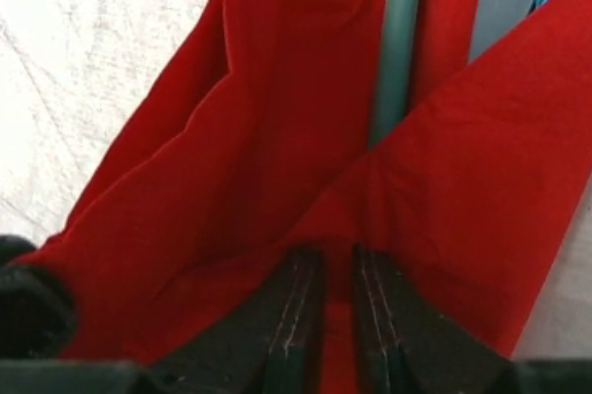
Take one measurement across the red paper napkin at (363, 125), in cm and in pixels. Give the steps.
Real size: about 8.4 cm
Edges: (201, 21), (556, 249)
Size in the image = sqrt((556 - 201)^2 + (249 - 21)^2) = 422 px
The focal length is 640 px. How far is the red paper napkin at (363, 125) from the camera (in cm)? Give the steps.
Distance = focal length * real size / size in the image = 640 * 8.4 / 422 = 12.7 cm
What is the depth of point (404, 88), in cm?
14.2
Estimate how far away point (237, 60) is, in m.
0.117
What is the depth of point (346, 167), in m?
0.146
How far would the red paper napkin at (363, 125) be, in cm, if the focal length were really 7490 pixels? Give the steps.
Distance = focal length * real size / size in the image = 7490 * 8.4 / 422 = 149.1 cm
